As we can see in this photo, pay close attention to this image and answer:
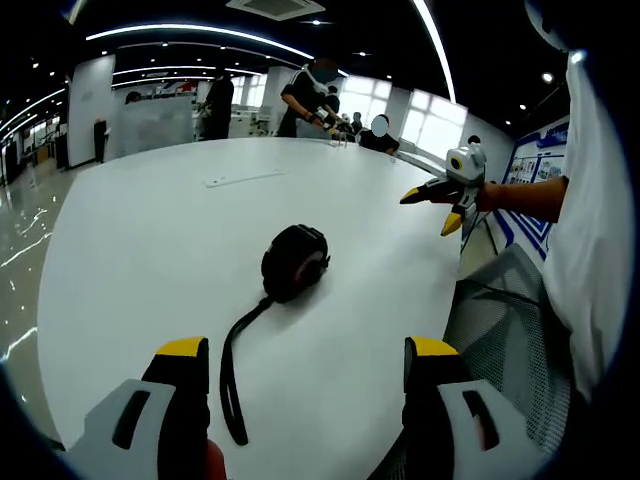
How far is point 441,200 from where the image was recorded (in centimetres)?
38.5

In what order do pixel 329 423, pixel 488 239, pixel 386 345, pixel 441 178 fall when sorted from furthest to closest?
pixel 488 239
pixel 441 178
pixel 386 345
pixel 329 423

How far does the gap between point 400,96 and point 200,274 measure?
634.0 centimetres

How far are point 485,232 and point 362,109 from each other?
4616 millimetres

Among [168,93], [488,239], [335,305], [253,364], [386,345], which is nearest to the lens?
[253,364]

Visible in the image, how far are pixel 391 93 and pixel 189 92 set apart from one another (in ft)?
19.235

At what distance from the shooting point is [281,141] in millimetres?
1178

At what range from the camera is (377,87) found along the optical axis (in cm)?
463.4

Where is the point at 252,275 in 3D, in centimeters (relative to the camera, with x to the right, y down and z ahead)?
(-8.8, 4.4, 28.4)

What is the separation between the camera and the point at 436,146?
179.58 inches

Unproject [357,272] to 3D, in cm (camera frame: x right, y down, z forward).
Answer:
(6.8, 4.7, 33.9)

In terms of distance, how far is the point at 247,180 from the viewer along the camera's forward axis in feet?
1.821

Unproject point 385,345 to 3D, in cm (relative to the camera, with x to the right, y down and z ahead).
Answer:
(8.8, 12.7, 23.3)

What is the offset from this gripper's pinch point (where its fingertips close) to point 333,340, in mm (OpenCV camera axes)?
(17, 54, 112)

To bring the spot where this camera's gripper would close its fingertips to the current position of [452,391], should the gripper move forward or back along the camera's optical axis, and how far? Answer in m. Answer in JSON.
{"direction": "back", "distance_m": 0.062}

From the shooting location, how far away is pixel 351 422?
15.1 cm

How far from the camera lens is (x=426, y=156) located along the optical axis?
471.6 cm

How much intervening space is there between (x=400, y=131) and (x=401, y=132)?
1.54 inches

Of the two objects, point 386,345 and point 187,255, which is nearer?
point 386,345

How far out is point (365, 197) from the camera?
0.641m

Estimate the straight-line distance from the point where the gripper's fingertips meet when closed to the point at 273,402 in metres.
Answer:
0.108

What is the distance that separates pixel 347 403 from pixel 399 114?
20.523 ft

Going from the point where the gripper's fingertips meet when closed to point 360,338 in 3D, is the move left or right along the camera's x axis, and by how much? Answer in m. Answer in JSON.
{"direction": "right", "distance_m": 0.051}

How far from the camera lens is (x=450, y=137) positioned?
13.904ft

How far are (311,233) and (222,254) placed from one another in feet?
0.496

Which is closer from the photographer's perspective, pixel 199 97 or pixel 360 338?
pixel 360 338

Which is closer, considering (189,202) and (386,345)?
(386,345)
